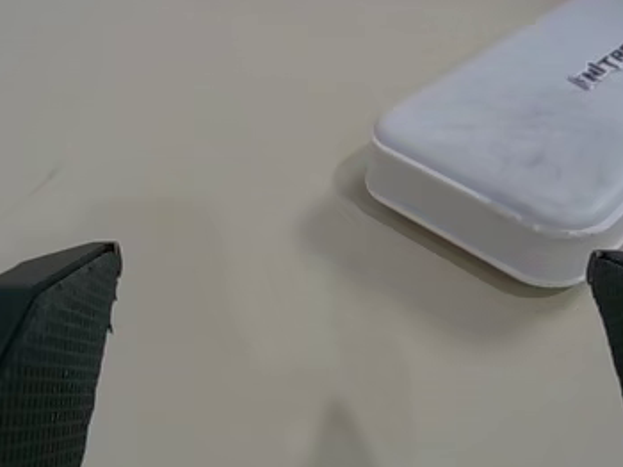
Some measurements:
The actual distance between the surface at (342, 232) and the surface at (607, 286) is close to 122 mm.
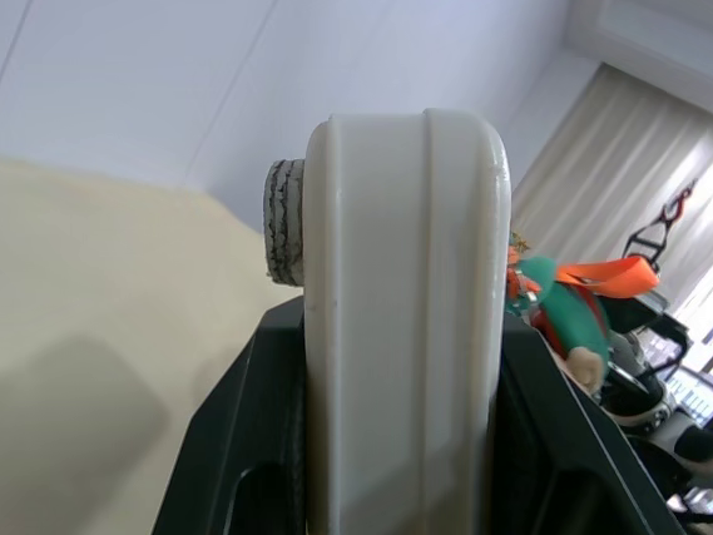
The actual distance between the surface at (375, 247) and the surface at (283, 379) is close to 21 mm.
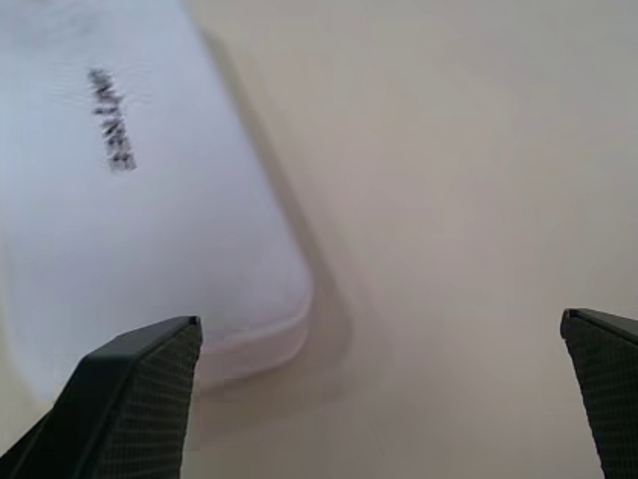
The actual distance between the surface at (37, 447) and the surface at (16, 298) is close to 101 mm.
